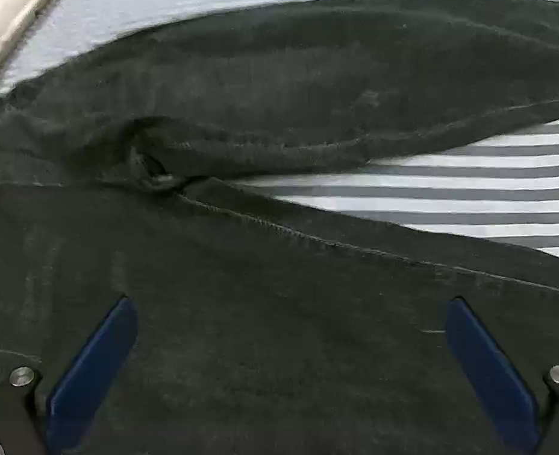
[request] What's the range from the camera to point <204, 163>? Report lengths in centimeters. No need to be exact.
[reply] 25
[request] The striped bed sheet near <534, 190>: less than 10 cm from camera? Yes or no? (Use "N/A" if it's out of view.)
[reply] No.
